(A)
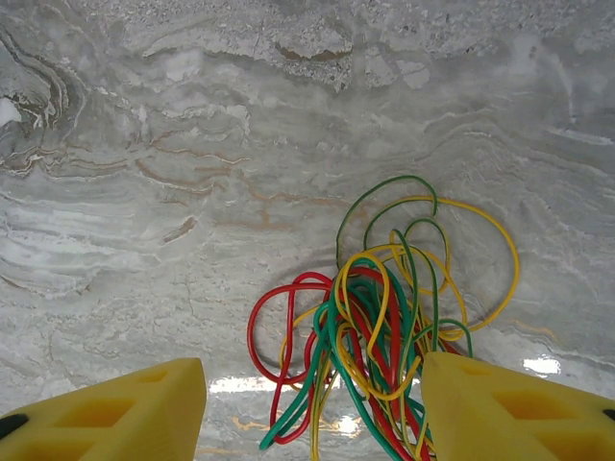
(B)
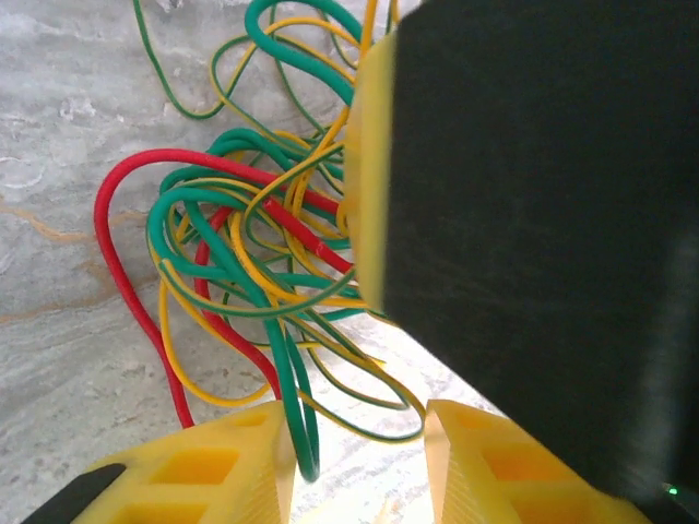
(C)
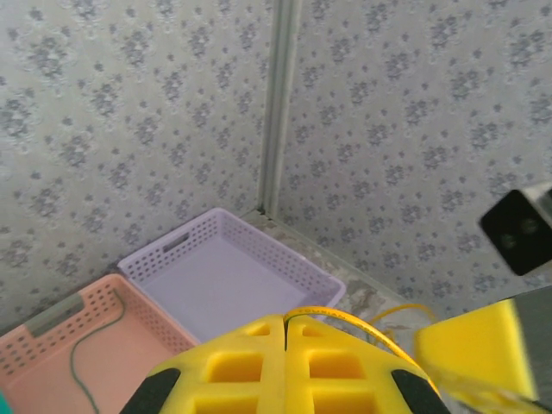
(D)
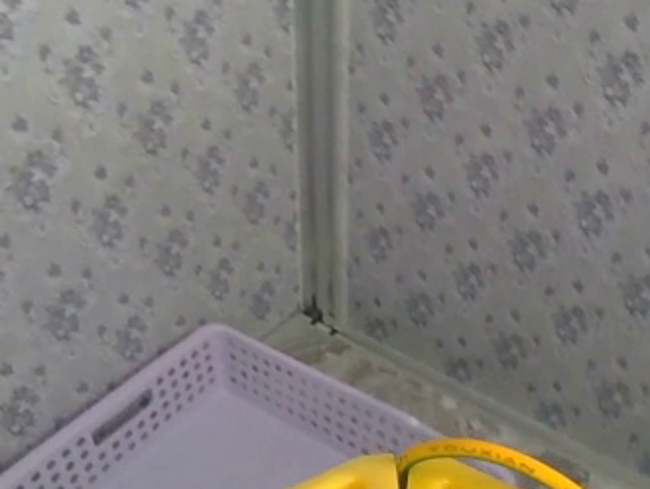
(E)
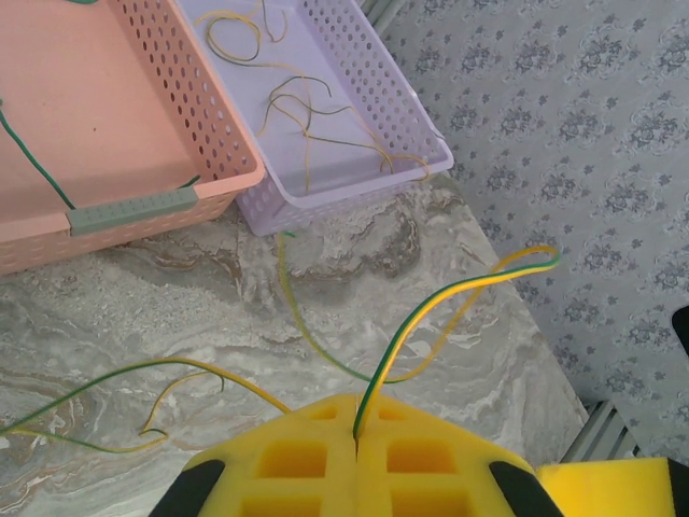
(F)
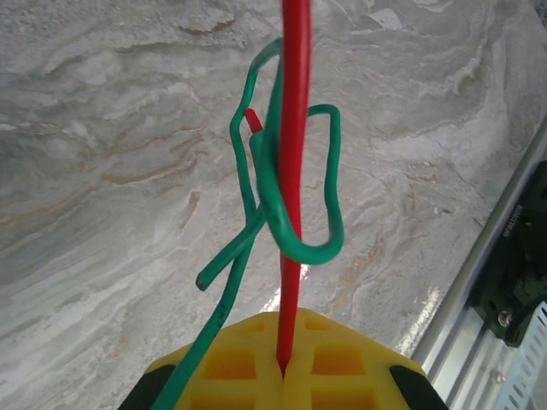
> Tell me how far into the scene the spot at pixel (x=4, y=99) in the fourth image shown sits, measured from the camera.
about 55.6 centimetres
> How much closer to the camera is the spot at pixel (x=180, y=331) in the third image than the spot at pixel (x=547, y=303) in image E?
14.7 centimetres
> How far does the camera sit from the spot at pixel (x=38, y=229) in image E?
about 22.8 centimetres
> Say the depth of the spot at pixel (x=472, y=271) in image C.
about 64.3 centimetres
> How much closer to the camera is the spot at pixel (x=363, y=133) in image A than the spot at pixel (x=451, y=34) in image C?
32.8 centimetres
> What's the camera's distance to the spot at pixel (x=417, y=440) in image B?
about 15.4 centimetres
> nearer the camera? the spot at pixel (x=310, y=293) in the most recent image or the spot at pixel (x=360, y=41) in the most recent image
the spot at pixel (x=310, y=293) in the most recent image
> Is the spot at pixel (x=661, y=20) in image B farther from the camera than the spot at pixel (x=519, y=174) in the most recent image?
no
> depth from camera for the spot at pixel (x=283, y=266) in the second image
about 12.6 centimetres
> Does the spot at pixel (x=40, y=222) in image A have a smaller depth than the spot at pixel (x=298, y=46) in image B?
no
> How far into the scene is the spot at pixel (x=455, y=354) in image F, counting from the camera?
about 27.4 centimetres
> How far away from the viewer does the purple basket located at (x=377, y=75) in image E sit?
about 53.6 centimetres
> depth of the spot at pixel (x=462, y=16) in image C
about 49.5 centimetres
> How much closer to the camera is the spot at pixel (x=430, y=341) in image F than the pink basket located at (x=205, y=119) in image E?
9.9 centimetres
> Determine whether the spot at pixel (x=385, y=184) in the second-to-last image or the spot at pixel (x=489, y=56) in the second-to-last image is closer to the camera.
the spot at pixel (x=385, y=184) in the second-to-last image
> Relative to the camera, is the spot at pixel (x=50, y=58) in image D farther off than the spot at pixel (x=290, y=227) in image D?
no
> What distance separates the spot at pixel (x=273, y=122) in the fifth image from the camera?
about 47.3 centimetres
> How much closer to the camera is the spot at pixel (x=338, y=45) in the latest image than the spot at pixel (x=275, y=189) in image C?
64.4 centimetres
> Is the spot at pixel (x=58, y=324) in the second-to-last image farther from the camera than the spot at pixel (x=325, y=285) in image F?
yes
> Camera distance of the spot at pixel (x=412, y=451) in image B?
about 15.3 centimetres
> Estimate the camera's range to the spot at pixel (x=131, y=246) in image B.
about 10.9 centimetres
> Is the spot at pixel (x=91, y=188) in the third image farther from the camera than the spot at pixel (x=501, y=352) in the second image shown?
yes
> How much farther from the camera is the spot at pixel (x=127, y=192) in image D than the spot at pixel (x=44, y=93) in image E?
33.3 centimetres
